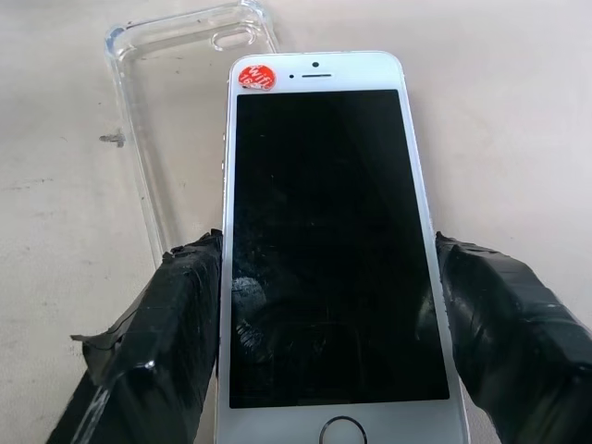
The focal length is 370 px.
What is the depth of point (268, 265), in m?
0.094
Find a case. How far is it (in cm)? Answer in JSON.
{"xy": [171, 62], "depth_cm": 13.5}
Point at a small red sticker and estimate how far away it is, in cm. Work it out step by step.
Location: (257, 76)
Opposite edges: (240, 74), (275, 79)
Apparent span = sqrt((275 - 240)^2 + (79 - 74)^2) = 35 px
Actual span ≈ 1.2 cm
Depth = focal length * actual span / apparent span = 370 * 1.2 / 35 = 12.7 cm
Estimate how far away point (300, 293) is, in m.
0.090
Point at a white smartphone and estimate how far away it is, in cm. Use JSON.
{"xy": [336, 347], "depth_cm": 8.5}
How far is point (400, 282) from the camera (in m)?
0.091
